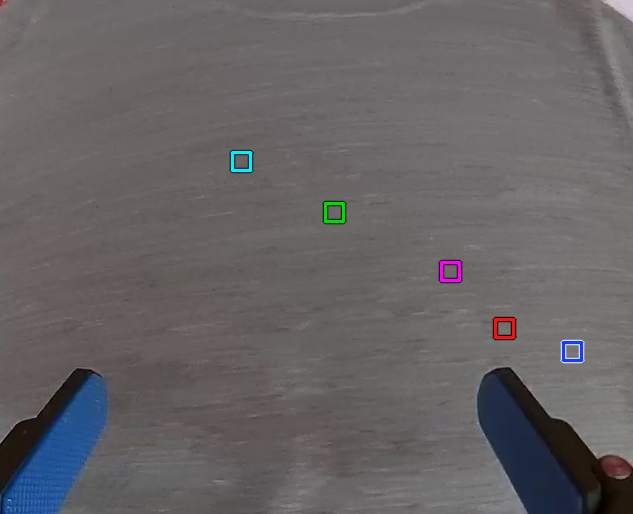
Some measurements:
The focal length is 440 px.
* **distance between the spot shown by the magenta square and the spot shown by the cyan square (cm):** 10.0
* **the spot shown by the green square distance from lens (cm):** 18.4
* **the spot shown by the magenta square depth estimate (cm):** 17.8
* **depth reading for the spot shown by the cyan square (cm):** 18.8
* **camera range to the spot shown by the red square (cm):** 17.3
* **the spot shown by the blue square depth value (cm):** 16.9
